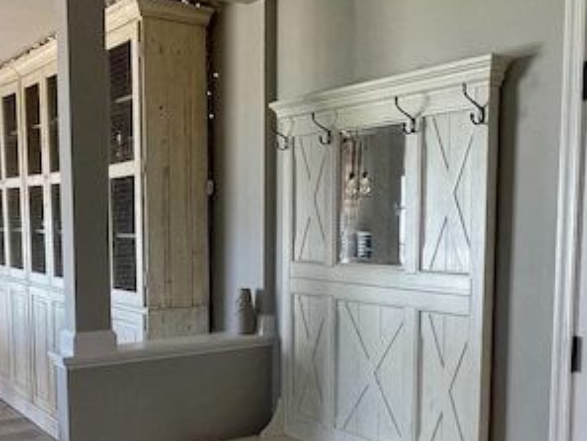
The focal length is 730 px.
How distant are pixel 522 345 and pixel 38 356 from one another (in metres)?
3.60

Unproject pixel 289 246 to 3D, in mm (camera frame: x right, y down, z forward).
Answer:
(-18, 117, 3163)

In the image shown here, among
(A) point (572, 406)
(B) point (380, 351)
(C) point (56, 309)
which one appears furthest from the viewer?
(C) point (56, 309)

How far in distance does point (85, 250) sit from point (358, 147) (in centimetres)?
113

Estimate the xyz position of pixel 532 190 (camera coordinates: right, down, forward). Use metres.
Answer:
(0.73, -0.09, 2.27)

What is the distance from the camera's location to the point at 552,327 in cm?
220

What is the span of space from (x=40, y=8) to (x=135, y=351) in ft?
6.24

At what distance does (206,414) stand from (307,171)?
1.13 m

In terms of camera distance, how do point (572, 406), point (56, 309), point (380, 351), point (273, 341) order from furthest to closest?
point (56, 309), point (273, 341), point (380, 351), point (572, 406)

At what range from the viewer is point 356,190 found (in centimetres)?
286

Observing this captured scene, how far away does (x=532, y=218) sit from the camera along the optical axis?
2.26 metres

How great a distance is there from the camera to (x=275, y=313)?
330 cm

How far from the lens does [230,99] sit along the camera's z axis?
3.55 m

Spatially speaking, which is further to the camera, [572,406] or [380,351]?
[380,351]

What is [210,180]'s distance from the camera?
3.63m

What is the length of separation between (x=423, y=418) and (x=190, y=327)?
1438 mm

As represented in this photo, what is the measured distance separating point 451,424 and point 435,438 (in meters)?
0.10

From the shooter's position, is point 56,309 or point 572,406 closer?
point 572,406

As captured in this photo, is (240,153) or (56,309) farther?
(56,309)

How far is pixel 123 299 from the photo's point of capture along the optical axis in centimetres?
372

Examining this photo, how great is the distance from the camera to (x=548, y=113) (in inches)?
87.8

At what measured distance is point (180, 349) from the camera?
3030mm

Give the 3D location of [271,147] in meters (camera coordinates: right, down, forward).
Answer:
(-0.10, -0.32, 3.31)
